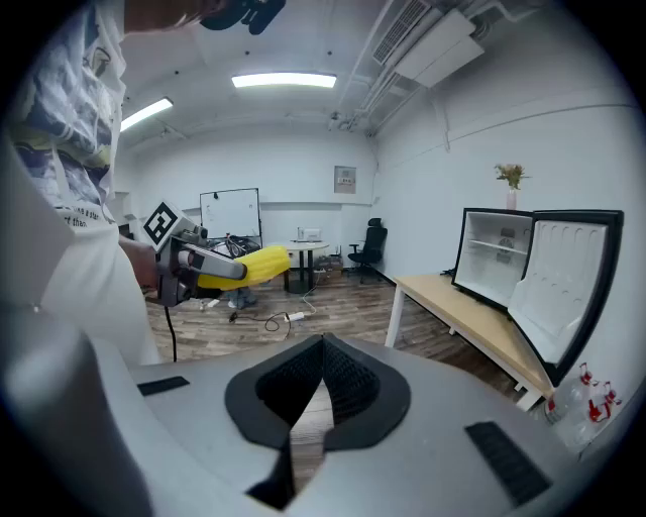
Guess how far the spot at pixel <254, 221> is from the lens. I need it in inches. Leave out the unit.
97.1
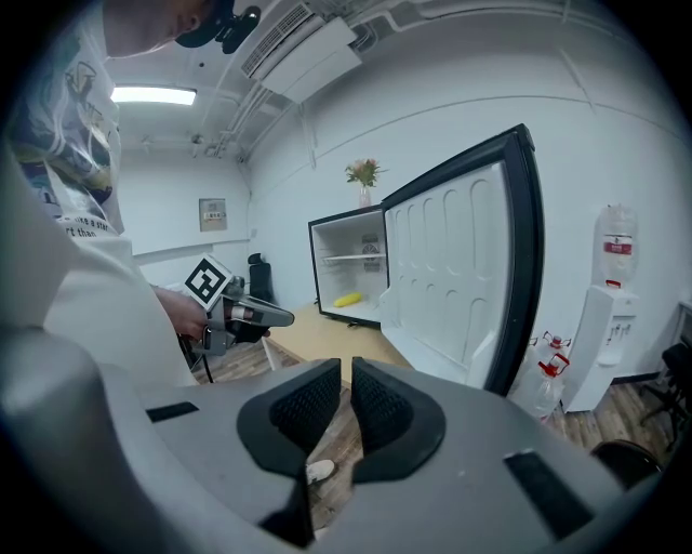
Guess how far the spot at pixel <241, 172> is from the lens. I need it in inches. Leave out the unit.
91.0
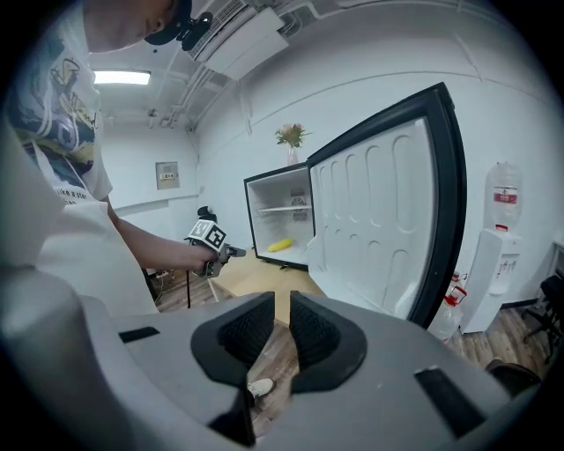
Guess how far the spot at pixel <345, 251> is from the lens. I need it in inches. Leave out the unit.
13.3
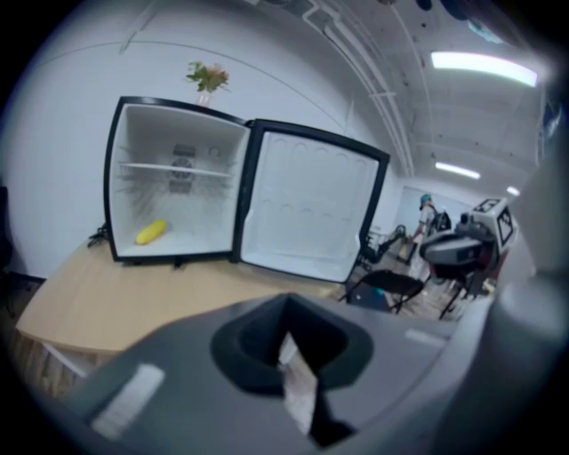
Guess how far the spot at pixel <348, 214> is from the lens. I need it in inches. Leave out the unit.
14.9
